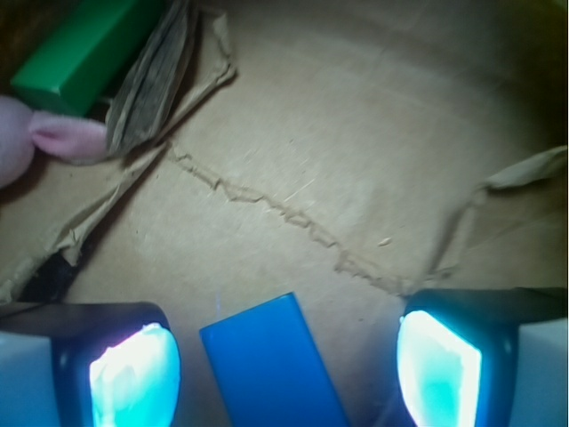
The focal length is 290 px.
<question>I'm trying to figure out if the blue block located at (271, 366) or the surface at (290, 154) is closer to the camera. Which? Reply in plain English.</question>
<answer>The blue block located at (271, 366) is nearer.</answer>
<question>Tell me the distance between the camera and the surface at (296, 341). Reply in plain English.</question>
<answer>The depth is 8.1 cm.</answer>
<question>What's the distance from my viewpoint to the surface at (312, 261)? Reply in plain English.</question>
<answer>That's 9.6 cm.</answer>
